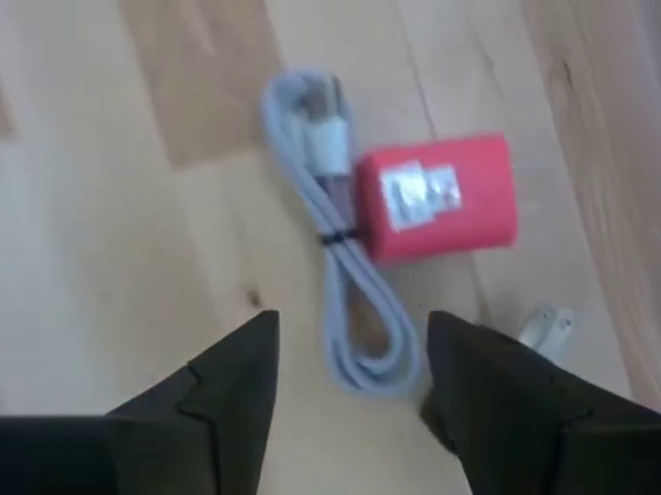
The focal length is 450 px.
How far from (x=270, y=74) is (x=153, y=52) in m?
0.039

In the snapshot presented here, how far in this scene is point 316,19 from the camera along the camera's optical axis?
0.152 m

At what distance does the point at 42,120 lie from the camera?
0.141 meters

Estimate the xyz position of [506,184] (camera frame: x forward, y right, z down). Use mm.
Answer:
(128, 49, -18)

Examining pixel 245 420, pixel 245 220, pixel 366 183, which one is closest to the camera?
pixel 245 420

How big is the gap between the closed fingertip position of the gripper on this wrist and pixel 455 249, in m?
0.040

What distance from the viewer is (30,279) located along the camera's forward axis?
0.141 metres

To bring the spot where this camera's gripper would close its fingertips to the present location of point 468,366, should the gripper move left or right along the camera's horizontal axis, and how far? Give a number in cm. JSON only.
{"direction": "right", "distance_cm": 2.0}

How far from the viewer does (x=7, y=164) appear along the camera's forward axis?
5.51 inches

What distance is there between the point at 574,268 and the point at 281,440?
122 millimetres

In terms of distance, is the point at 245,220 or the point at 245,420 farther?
the point at 245,220

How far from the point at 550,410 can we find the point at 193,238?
0.117m

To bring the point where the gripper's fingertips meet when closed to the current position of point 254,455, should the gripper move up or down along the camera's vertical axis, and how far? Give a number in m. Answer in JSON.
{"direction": "down", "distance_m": 0.018}

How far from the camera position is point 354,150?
155mm

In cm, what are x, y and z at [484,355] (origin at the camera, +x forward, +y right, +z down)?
(8.1, 2.7, 1.9)

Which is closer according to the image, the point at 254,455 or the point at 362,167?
the point at 254,455

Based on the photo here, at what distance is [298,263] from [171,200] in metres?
0.047

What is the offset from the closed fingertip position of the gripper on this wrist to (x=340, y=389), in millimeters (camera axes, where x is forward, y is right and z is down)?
(46, -3, 30)

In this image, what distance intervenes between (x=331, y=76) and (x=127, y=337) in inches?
4.39

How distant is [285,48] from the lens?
0.496ft

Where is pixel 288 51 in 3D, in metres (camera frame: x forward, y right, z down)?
(0.151, -0.014, -0.067)

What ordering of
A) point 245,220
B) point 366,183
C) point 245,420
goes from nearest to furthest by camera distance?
point 245,420 < point 366,183 < point 245,220

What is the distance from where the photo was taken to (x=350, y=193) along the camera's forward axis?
137mm

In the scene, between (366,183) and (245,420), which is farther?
(366,183)

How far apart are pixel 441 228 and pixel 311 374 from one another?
0.068 metres

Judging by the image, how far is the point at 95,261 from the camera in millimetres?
144

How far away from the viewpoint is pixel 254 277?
15.1 centimetres
